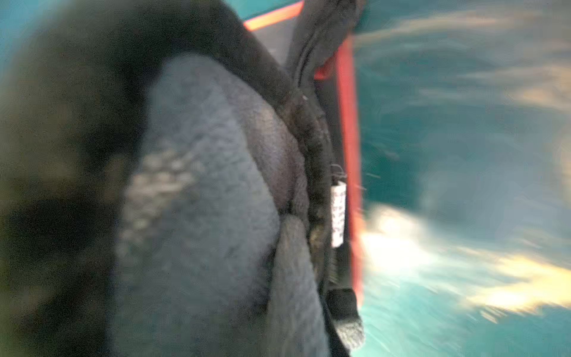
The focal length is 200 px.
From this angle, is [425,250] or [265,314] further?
[425,250]

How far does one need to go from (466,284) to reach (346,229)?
0.06m

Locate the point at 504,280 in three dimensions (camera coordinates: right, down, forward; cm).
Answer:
(9.6, 4.5, 8.8)

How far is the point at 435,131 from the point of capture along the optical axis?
0.257ft

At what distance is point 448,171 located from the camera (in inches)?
3.20

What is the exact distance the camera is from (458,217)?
8.6 centimetres

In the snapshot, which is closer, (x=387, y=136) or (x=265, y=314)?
(x=265, y=314)

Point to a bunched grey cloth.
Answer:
[210,200]

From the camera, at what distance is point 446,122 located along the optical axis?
0.08 meters

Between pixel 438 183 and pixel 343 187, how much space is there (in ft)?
0.13

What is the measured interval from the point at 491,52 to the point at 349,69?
0.147ft

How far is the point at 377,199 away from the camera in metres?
0.10

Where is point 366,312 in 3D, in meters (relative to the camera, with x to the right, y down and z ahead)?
(0.049, 0.080, 0.120)

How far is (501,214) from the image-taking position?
0.08m

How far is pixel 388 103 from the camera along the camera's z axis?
81mm

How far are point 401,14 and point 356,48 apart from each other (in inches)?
0.66

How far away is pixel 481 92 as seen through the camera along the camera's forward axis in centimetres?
7.0
